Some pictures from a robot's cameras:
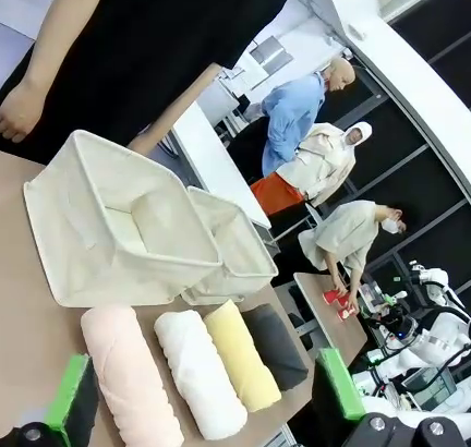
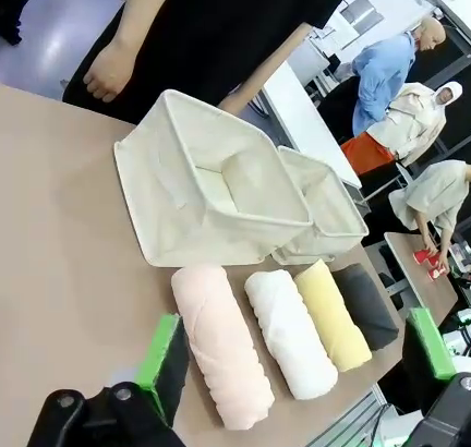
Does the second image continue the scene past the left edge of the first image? yes
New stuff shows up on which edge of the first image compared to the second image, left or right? right
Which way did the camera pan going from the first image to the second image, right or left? left
